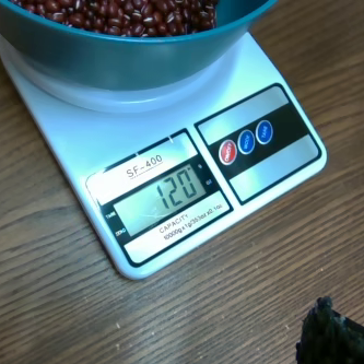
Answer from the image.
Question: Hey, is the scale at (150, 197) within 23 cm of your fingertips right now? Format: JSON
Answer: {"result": true}

